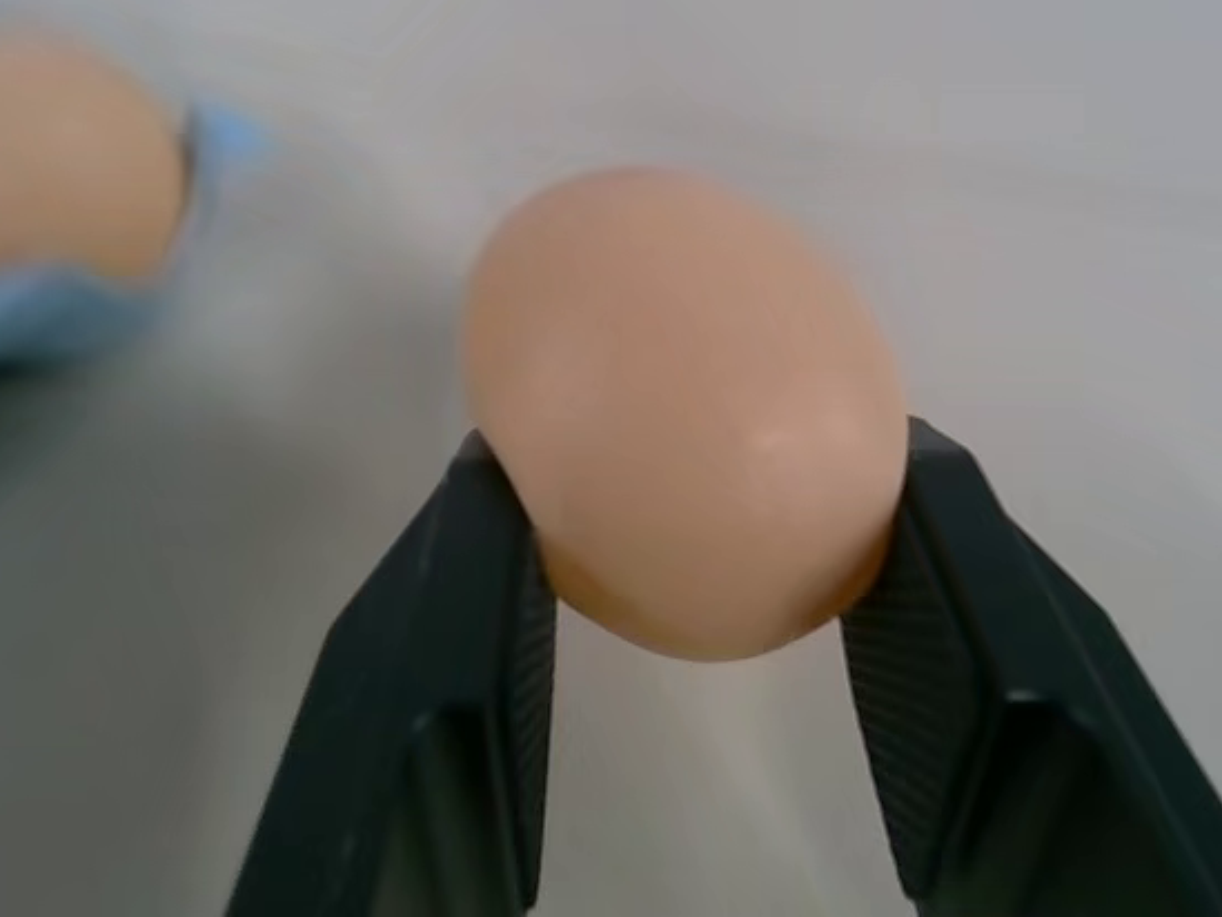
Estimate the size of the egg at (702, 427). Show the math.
Actual size ≈ 4.7 cm
Opposite edges: (582, 176), (801, 634)
Size in pixels = √((801 − 582)² + (634 − 176)²) = 508 px
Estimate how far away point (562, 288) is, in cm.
7.5
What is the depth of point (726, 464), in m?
0.066
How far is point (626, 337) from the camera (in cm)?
7.0
